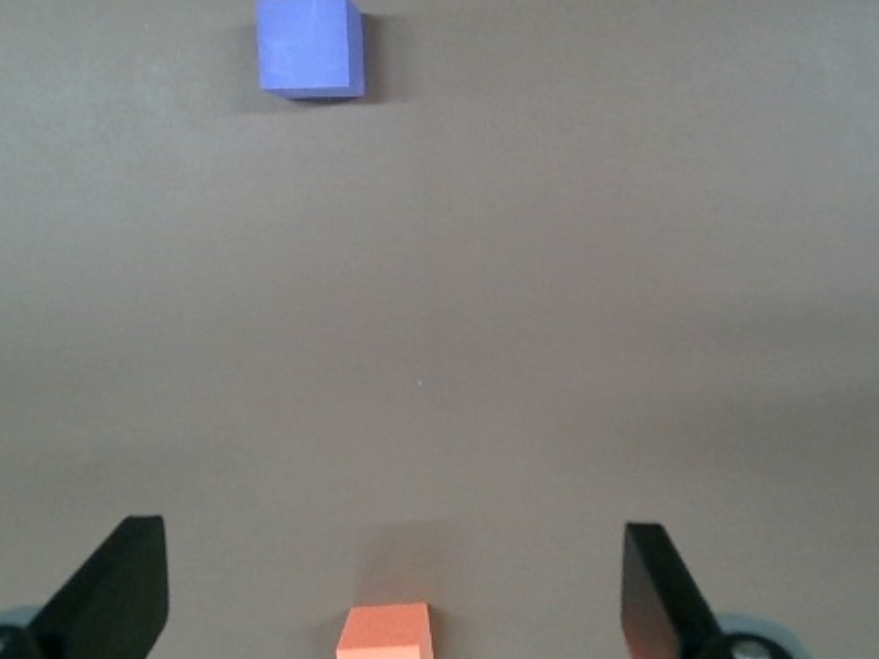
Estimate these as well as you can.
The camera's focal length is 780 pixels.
Prompt: To open up space between the gripper and the orange block at 382,651, which way should the gripper move sideways?
Response: right

Prompt: Would the blue block at 307,33 need to move right or left in this photo to end up aligned with the gripper?
Response: right

Prompt: Tell me whether the blue block at 307,33 needs to go down or up in the image to reach the orange block at 382,651.
Response: down

